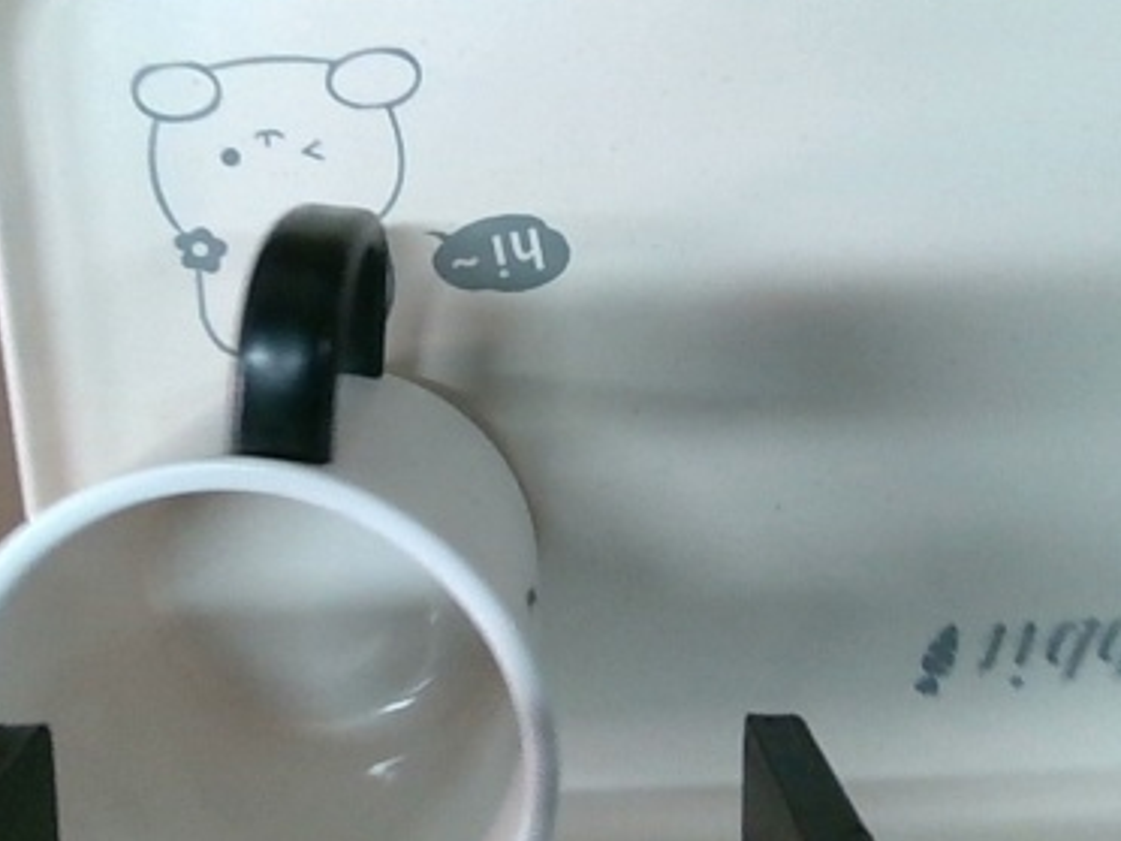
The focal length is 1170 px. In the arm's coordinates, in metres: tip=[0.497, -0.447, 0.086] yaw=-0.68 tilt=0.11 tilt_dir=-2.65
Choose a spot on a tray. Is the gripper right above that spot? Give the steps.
Tray: at (902, 209)
Where the gripper would land: (450, 510)
Error right in the image ≈ 0.094 m
Error up in the image ≈ 0.065 m
Image right, in the arm's axes = (cos(yaw), sin(yaw)) = (cos(-0.68), sin(-0.68)) = (0.778, -0.629)
Image up, in the arm's axes = (-sin(yaw), cos(yaw)) = (0.629, 0.778)
Move = error right × image right + error up × image up = 0.094 × (0.778, -0.629) + 0.065 × (0.629, 0.778) = (0.114, -0.009) m
New position = tip + move = (0.497, -0.447) + (0.114, -0.009) = (0.611, -0.456) m
Length of the move = √(0.114² + (-0.009)²) = 0.114 m
Lined up (within 0.02 m)? 0.114 ≥ 0.02, so no
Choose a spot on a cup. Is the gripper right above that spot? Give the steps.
Cup: at (266, 640)
Where the gripper would land: (450, 510)
Error right in the image ≈ -0.041 m
Error up in the image ≈ -0.028 m
Image right, in the arm's axes = (cos(yaw), sin(yaw)) = (cos(-0.68), sin(-0.68)) = (0.778, -0.629)
Image up, in the arm's axes = (-sin(yaw), cos(yaw)) = (0.629, 0.778)
Move = error right × image right + error up × image up = -0.041 × (0.778, -0.629) + (-0.028) × (0.629, 0.778) = (-0.050, 0.004) m
New position = tip + move = (0.497, -0.447) + (-0.050, 0.004) = (0.447, -0.443) m
Length of the move = √((-0.050)² + 0.004²) = 0.050 m
Lined up (within 0.02 m)? 0.050 ≥ 0.02, so no
